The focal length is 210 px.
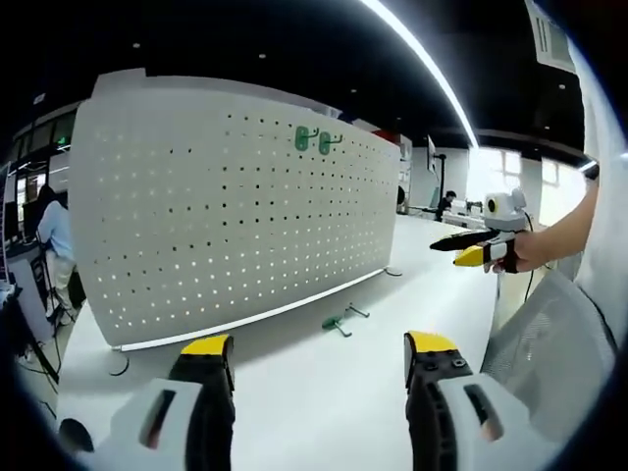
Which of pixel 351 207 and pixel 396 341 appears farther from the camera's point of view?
pixel 351 207

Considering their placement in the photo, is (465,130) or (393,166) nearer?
(393,166)

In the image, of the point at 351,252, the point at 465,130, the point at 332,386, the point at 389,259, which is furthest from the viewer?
the point at 465,130

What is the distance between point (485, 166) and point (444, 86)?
3411 mm

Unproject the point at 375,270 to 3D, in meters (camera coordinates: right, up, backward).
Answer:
(0.166, -0.086, -0.575)

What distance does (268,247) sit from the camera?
1.088 ft

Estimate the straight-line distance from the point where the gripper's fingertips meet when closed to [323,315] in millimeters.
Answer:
272

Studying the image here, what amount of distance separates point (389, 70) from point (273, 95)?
175.7cm

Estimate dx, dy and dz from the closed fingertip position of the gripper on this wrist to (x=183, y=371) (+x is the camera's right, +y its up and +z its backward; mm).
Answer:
(-53, -4, 65)

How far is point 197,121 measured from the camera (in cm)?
20.7

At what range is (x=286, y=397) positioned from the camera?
0.640 ft

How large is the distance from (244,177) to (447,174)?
5.927m

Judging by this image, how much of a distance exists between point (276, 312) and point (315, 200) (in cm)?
22.3

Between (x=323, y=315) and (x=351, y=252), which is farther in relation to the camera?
(x=351, y=252)

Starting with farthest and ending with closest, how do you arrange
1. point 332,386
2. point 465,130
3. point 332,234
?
point 465,130 > point 332,234 > point 332,386

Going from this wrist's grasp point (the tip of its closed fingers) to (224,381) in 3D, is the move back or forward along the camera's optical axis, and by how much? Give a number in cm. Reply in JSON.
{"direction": "back", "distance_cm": 6.0}

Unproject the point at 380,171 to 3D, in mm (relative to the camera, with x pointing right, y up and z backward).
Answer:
(157, 173, -484)

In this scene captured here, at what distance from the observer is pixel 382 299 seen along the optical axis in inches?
17.33

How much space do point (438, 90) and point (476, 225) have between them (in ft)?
7.872

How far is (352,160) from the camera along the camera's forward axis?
41.1cm

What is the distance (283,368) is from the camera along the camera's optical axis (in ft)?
0.801

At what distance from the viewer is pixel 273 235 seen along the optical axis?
0.333 metres

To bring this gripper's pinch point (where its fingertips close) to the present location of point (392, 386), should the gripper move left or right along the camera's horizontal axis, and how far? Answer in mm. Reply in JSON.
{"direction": "right", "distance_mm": 101}

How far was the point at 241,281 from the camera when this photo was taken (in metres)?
0.313

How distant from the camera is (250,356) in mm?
258

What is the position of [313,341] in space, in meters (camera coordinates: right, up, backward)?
(-0.006, -0.162, -0.304)

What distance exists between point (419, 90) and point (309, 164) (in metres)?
3.601
